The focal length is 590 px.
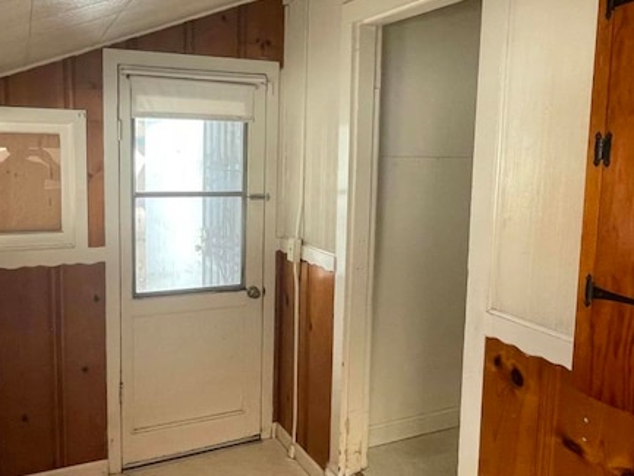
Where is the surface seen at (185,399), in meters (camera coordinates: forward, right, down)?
(3.01, -0.67, 0.82)

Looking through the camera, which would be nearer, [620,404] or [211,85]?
[620,404]

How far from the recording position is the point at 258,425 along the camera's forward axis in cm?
320

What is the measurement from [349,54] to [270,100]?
2.23ft

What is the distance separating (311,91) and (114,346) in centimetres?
152

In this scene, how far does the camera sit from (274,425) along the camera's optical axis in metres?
3.23

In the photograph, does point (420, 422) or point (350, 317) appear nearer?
point (350, 317)

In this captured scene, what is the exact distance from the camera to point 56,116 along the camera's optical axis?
8.34 feet

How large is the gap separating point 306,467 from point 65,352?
4.18 feet

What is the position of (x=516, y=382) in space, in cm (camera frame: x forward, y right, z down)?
(167, 55, 40)

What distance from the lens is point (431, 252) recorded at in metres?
2.88

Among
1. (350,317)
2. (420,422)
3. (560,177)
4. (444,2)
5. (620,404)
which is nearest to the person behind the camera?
(620,404)

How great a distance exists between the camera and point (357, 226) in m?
2.44

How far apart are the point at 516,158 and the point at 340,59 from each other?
1088mm

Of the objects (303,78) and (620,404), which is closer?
(620,404)

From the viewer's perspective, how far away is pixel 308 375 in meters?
2.89

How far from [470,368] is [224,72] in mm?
1809

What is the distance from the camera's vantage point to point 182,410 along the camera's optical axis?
3.01 m

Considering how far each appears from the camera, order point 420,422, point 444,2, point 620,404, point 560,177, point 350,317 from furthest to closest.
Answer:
point 420,422 > point 350,317 > point 444,2 > point 560,177 > point 620,404

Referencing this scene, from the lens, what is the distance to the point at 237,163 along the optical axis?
9.67 feet

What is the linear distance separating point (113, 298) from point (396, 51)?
172 centimetres

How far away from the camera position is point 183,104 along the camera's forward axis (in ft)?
9.13

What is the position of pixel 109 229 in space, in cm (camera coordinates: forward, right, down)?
(270, -96, -4)
